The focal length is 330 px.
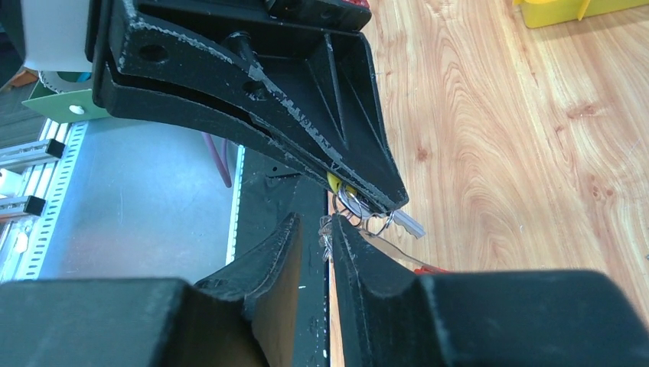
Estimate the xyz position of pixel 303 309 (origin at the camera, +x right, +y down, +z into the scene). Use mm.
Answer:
(-19, 139, 358)

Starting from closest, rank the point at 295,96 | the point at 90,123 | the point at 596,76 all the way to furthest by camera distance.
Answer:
the point at 295,96, the point at 596,76, the point at 90,123

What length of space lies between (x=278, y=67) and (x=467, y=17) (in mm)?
412

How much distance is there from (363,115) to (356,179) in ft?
0.111

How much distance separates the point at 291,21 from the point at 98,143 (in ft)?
1.959

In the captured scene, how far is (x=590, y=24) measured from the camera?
377 mm

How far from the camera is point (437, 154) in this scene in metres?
0.377

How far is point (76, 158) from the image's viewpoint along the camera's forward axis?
58.2 centimetres

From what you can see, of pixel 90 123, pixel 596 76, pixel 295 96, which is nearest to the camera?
pixel 295 96

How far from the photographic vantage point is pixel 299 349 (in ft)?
1.125

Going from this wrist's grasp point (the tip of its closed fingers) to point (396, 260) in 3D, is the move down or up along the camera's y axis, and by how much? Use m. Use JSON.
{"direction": "down", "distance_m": 0.065}

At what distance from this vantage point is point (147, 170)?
513mm

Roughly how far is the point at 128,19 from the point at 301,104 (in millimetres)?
62

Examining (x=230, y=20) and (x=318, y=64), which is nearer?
(x=230, y=20)

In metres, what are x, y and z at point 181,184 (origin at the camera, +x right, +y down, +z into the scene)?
(-0.204, 0.004, 0.479)

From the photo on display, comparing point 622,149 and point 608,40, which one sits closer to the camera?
point 622,149

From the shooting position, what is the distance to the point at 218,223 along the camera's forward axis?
433mm

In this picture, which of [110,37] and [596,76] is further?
[596,76]

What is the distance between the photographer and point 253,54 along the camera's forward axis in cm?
11.0

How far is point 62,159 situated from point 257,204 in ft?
1.424

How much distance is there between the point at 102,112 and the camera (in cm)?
57.9

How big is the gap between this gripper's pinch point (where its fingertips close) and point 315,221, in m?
0.243

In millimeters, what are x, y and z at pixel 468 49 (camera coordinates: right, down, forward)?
(189, -170, 418)

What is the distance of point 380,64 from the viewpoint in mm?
452

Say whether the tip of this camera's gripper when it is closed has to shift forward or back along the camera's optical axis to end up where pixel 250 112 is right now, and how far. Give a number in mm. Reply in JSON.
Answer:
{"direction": "back", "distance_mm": 27}

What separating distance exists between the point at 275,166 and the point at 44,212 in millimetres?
434

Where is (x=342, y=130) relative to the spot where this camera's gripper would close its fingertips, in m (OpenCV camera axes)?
(0.015, -0.039, -0.013)
